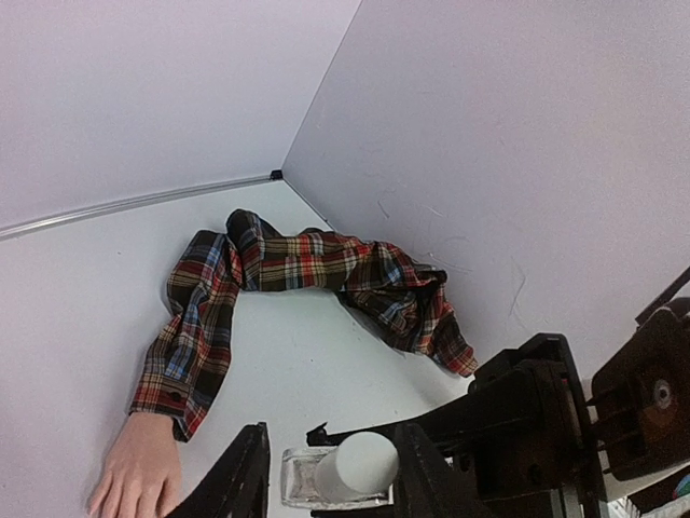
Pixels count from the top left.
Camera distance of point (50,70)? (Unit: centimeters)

37.5 cm

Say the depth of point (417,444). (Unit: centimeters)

7.7 cm

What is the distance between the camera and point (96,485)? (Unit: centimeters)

29.7 cm

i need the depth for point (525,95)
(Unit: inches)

21.3 in

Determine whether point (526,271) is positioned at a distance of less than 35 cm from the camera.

no

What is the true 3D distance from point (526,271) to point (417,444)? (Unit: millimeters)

640 mm

